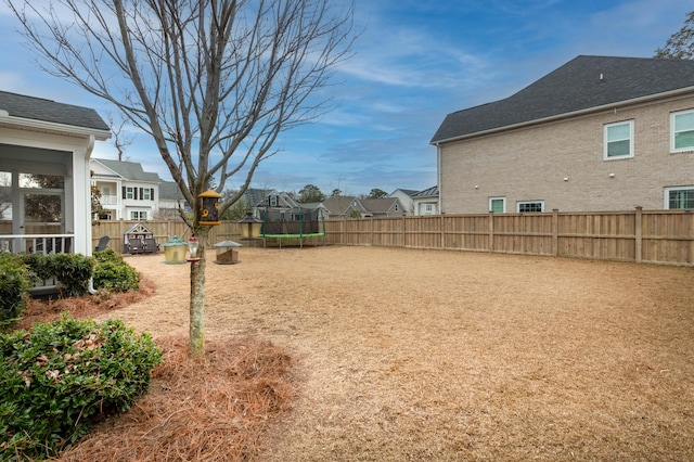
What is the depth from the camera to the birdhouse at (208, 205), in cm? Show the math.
Edges: (210, 189), (208, 226)
True span across the view ≈ 31.7 cm
Apparent span = √((210 - 208)² + (226 - 189)²) = 37 px
Focal length ≈ 350 px
Depth = focal length · true span / apparent span = 350 · 31.7 / 37 = 299.9 cm
